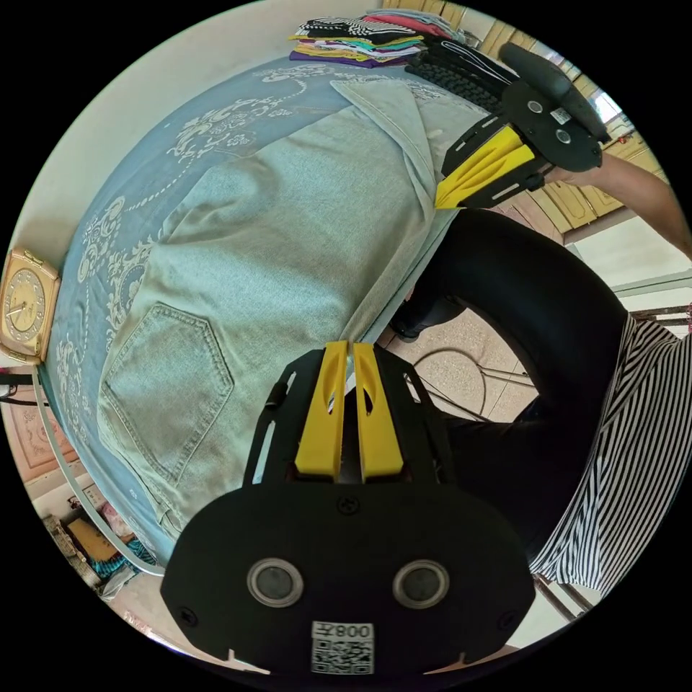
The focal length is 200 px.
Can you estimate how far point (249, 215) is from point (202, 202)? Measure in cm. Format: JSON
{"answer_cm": 8.2}

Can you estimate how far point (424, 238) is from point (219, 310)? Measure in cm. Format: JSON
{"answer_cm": 22.1}

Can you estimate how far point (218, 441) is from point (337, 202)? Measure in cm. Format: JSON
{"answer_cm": 28.8}

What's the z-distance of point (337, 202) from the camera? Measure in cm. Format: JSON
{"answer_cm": 18.2}

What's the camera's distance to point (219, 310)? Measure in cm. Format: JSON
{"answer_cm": 17.7}

